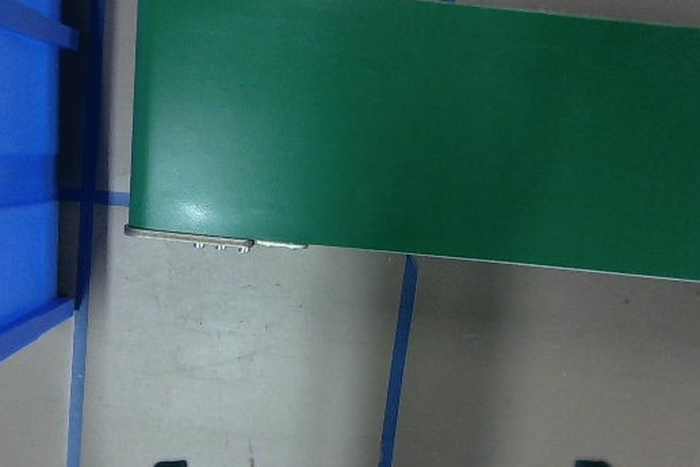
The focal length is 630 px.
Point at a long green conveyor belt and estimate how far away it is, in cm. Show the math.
Position in the image: (312, 117)
Opposite edges: (442, 255), (464, 6)
Span in pixels = sqrt((464 - 442)**2 + (255 - 6)**2) = 250 px
Actual span ~ 14.8 cm
Depth = focal length * actual span / span in pixels = 630 * 14.8 / 250 = 37.3 cm
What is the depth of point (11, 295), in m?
0.39
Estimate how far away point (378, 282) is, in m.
0.46
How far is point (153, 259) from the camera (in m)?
0.46
